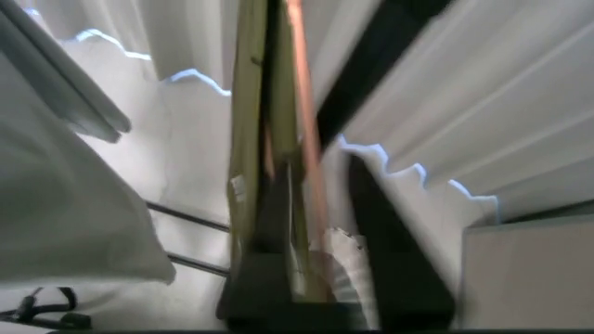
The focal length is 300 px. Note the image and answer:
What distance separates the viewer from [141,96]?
3.927ft

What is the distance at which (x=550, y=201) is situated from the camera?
1.203 meters

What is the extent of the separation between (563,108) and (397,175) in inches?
26.49

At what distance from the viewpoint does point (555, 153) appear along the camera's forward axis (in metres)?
0.979

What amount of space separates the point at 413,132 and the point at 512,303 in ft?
2.354

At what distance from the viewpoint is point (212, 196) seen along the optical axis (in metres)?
1.123

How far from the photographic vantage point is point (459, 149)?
1.126 metres

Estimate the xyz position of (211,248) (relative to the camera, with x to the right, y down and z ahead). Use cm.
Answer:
(-30.1, 29.2, 105.7)

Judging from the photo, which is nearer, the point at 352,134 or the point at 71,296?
the point at 71,296

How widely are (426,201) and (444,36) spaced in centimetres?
84.1

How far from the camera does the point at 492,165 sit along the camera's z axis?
1153 millimetres

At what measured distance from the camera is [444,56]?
795 millimetres

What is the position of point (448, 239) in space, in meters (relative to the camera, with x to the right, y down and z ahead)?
(0.690, 0.335, 1.343)

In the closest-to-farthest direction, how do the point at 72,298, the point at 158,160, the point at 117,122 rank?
the point at 117,122 < the point at 72,298 < the point at 158,160

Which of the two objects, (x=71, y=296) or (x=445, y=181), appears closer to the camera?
(x=71, y=296)

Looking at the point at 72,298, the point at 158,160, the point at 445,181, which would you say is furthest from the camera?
the point at 445,181

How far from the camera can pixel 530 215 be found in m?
1.257

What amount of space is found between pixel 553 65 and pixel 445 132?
1.217ft

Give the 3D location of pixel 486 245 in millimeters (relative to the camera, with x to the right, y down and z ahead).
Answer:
(802, 336, 1245)

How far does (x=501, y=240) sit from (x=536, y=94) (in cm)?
66.3

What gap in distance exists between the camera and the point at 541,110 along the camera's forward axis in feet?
2.762

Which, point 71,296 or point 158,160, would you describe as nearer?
point 71,296

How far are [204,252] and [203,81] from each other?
2.383 ft
